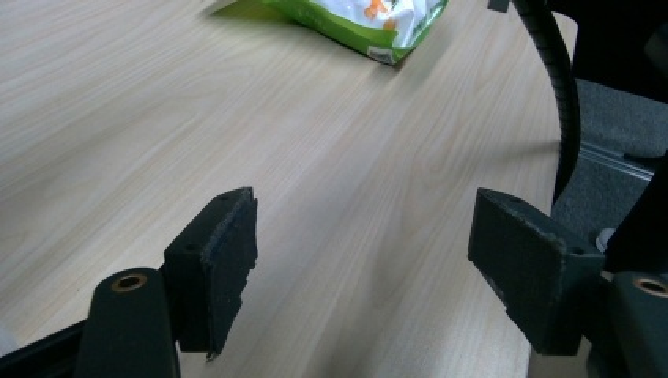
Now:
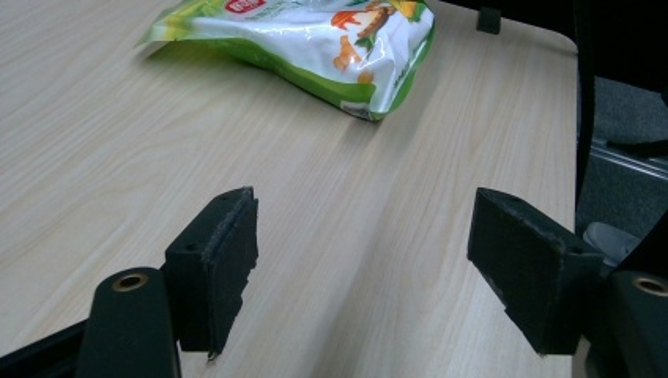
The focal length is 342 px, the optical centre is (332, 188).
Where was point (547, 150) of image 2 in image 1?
[541, 94]
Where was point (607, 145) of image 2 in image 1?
[623, 157]
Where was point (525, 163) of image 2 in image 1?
[521, 101]
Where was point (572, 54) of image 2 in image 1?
[572, 30]
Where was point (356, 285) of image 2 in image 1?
[375, 168]
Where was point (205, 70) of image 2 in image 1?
[256, 24]
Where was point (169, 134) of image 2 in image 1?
[228, 64]
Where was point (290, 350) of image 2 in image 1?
[322, 202]
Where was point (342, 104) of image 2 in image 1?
[369, 50]
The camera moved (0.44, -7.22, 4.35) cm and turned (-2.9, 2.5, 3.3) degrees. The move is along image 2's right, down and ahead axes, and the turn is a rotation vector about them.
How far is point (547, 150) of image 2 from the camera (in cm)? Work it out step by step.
Same point in image 1: (541, 94)
Lens distortion: small
With the camera's turn undone = (541, 94) rotated by (2.9, -2.5, -3.3) degrees = (518, 66)
Parallax in y = 66 - 150 = -84 px
Pixels from centre = 66 - 188 = -122 px
Depth = (focal length * move down - pixels from centre * move ahead) / parallax = (342 * (-7.22) - (-122) * 4.35) / (-84) = (-2469.24 - (-530.7)) / (-84) = -1938.54 / (-84) = 23.1 cm
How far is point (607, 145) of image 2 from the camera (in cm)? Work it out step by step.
Same point in image 1: (623, 157)
Lens distortion: small
With the camera's turn undone = (623, 157) rotated by (2.9, -2.5, -3.3) degrees = (597, 125)
Parallax in y = 125 - 145 = -20 px
Pixels from centre = 125 - 188 = -63 px
Depth = (focal length * move down - pixels from centre * move ahead) / parallax = (342 * (-7.22) - (-63) * 4.35) / (-20) = (-2469.24 - (-274.05)) / (-20) = -2195.19 / (-20) = 109.8 cm
